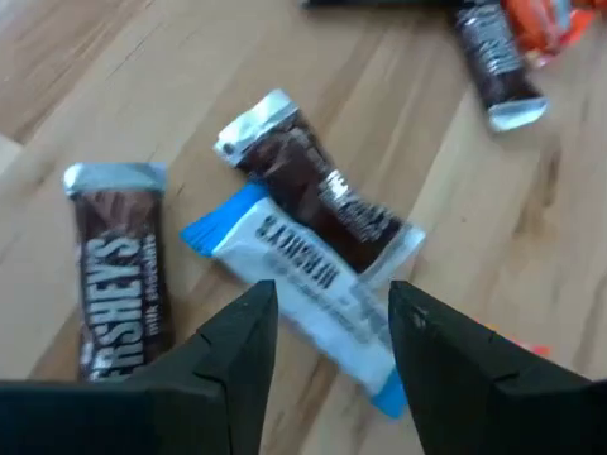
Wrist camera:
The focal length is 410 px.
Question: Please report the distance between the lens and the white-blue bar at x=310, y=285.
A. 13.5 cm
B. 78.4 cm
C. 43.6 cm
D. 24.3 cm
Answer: A

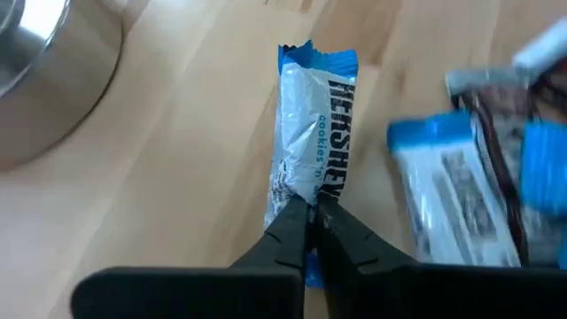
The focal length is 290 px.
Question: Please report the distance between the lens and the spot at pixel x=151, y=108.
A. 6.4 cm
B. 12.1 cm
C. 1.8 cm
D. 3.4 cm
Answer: B

